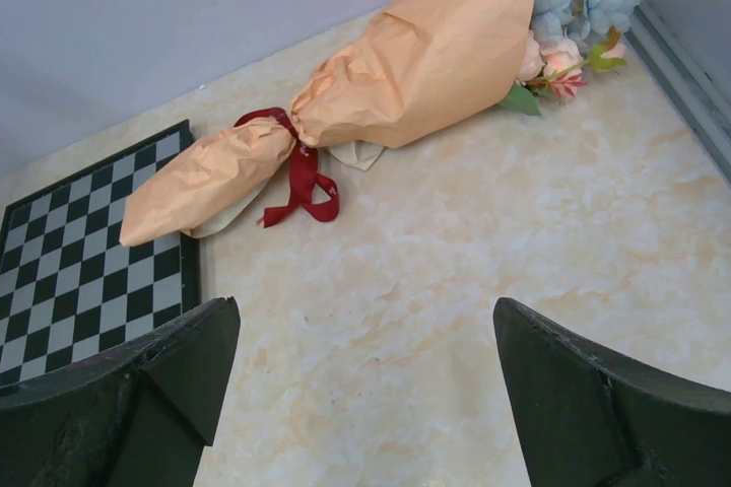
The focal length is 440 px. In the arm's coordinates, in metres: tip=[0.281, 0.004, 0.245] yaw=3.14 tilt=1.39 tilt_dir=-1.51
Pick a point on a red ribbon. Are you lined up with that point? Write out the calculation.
Red ribbon: at (324, 210)
Where the gripper would land if it went straight down: (467, 410)
Error right in the picture ~ -0.119 m
Error up in the picture ~ 0.195 m
Picture right, in the arm's axes = (cos(yaw), sin(yaw)) = (cos(3.14), sin(3.14)) = (-1.000, 0.002)
Picture up, in the arm's axes = (-sin(yaw), cos(yaw)) = (-0.002, -1.000)
Move = error right * picture right + error up * picture up = -0.119 * (-1.000, 0.002) + 0.195 * (-0.002, -1.000) = (0.119, -0.195) m
Goal = tip + move = (0.281, 0.004) + (0.119, -0.195) = (0.400, -0.191) m
Distance to move = sqrt(0.119**2 + (-0.195)**2) = 0.228 m
Lined up (within 0.02 m)? 0.228 >= 0.02, so no
